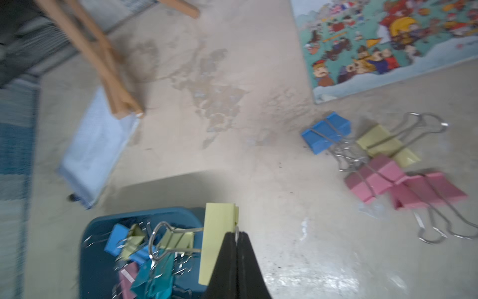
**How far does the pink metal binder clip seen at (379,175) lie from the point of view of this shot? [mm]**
approx. 181 mm

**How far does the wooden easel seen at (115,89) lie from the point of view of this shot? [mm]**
approx. 295 mm

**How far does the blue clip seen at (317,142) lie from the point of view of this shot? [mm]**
approx. 214 mm

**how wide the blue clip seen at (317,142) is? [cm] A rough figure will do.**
approx. 3 cm

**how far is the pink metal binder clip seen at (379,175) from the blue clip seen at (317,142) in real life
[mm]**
approx. 69 mm

